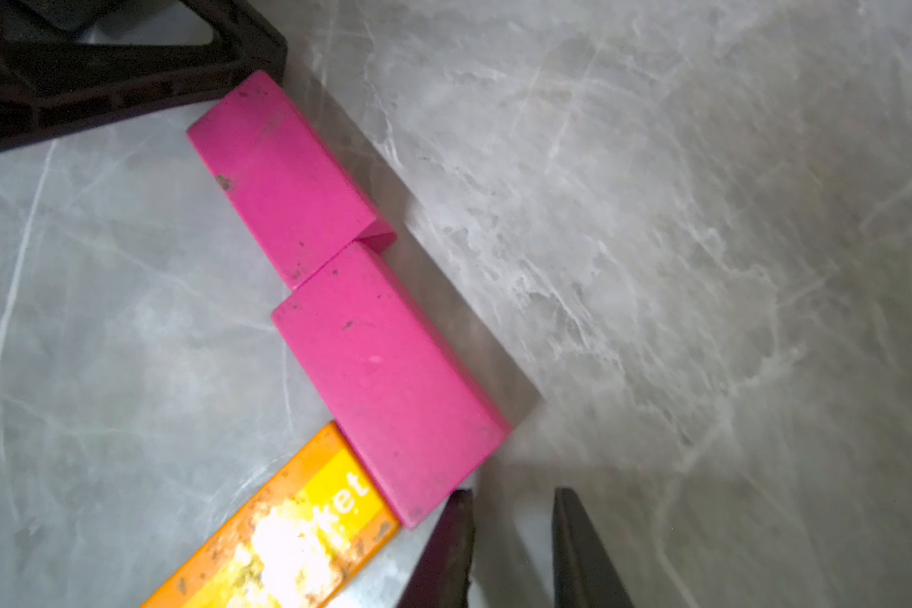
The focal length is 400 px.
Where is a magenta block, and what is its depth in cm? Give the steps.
Location: (421, 421)
Opposite edges: (308, 280), (462, 481)
Apparent span = √((462 − 308)² + (481 − 280)²) = 253 px
Physical span ≈ 5.9 cm
Distance = focal length × physical span ÷ apparent span = 400 × 5.9 ÷ 253 = 9.3 cm
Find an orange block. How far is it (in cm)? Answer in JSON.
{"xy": [318, 521], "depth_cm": 8.9}
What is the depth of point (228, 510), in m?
0.106
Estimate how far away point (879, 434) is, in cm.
9.6
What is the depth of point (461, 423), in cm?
9.1
